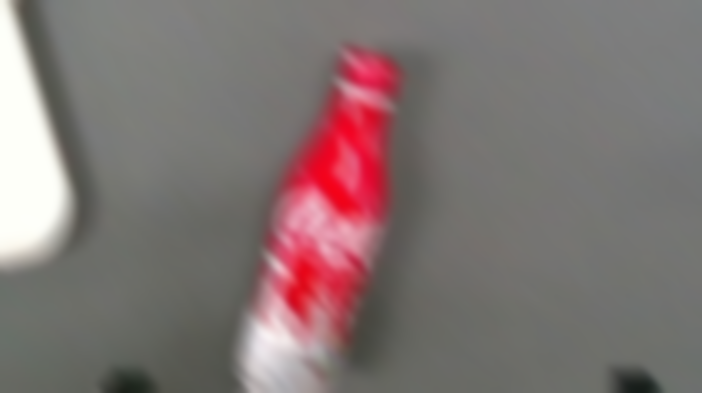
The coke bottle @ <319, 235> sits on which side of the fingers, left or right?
left
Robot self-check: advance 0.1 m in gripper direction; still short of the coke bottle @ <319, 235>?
Yep
